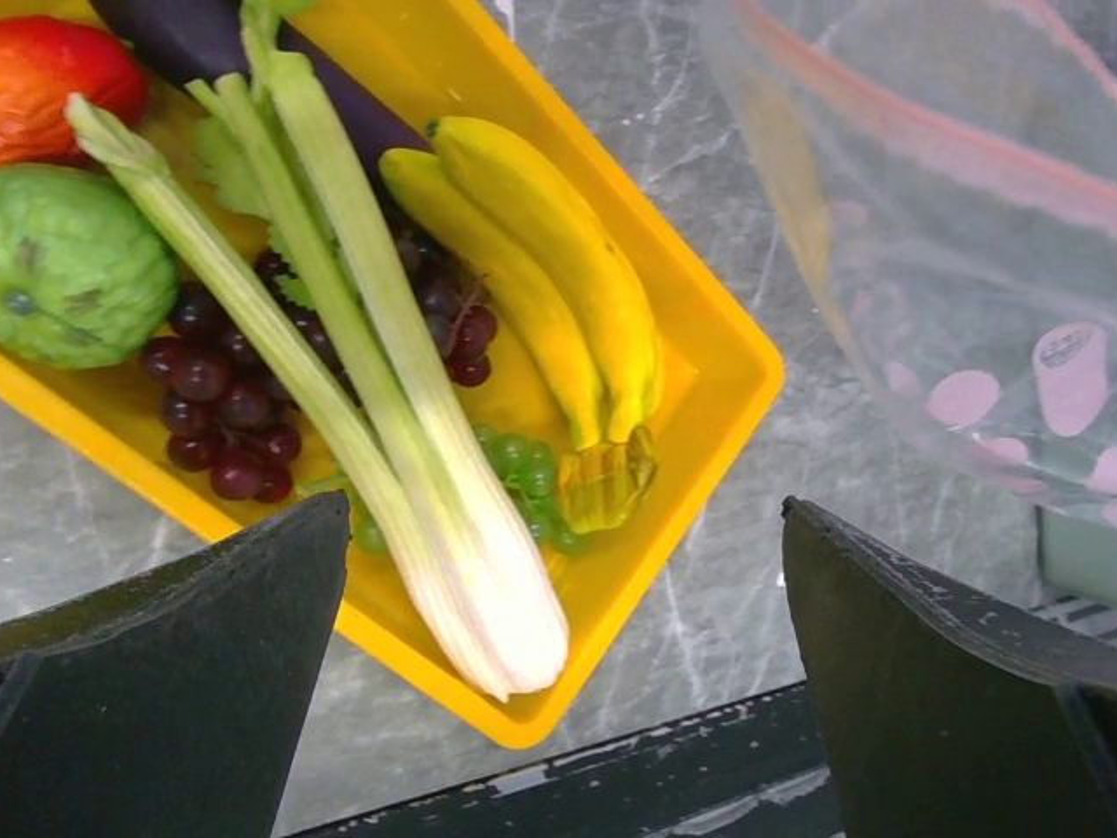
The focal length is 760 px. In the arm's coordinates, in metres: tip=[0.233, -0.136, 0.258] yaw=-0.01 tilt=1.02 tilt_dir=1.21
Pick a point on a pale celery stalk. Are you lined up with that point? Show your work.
Pale celery stalk: pixel (114, 147)
Where the gripper would land, going straight down: (363, 479)
Offset right in the picture ~ -0.088 m
Offset up in the picture ~ 0.113 m
Picture right, in the arm's axes = (cos(yaw), sin(yaw)) = (cos(-0.01), sin(-0.01)) = (1.000, -0.010)
Picture up, in the arm's axes = (-sin(yaw), cos(yaw)) = (0.010, 1.000)
Move = offset right * picture right + offset up * picture up = -0.088 * (1.000, -0.010) + 0.113 * (0.010, 1.000) = (-0.087, 0.114) m
Target = tip + move = (0.233, -0.136) + (-0.087, 0.114) = (0.146, -0.022) m
Distance to move = sqrt((-0.087)**2 + 0.114**2) = 0.143 m
Lined up (within 0.02 m)? 0.143 >= 0.02, so no
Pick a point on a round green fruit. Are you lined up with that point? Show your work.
Round green fruit: pixel (53, 274)
Where the gripper would land, going straight down: (363, 479)
Offset right in the picture ~ -0.104 m
Offset up in the picture ~ 0.068 m
Picture right, in the arm's axes = (cos(yaw), sin(yaw)) = (cos(-0.01), sin(-0.01)) = (1.000, -0.010)
Picture up, in the arm's axes = (-sin(yaw), cos(yaw)) = (0.010, 1.000)
Move = offset right * picture right + offset up * picture up = -0.104 * (1.000, -0.010) + 0.068 * (0.010, 1.000) = (-0.103, 0.069) m
Target = tip + move = (0.233, -0.136) + (-0.103, 0.069) = (0.130, -0.067) m
Distance to move = sqrt((-0.103)**2 + 0.069**2) = 0.124 m
Lined up (within 0.02 m)? 0.124 >= 0.02, so no
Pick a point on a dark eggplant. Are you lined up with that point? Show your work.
Dark eggplant: pixel (206, 48)
Where the gripper would land, going straight down: (363, 479)
Offset right in the picture ~ -0.061 m
Offset up in the picture ~ 0.170 m
Picture right, in the arm's axes = (cos(yaw), sin(yaw)) = (cos(-0.01), sin(-0.01)) = (1.000, -0.010)
Picture up, in the arm's axes = (-sin(yaw), cos(yaw)) = (0.010, 1.000)
Move = offset right * picture right + offset up * picture up = -0.061 * (1.000, -0.010) + 0.170 * (0.010, 1.000) = (-0.059, 0.171) m
Target = tip + move = (0.233, -0.136) + (-0.059, 0.171) = (0.174, 0.035) m
Distance to move = sqrt((-0.059)**2 + 0.171**2) = 0.181 m
Lined up (within 0.02 m)? 0.181 >= 0.02, so no
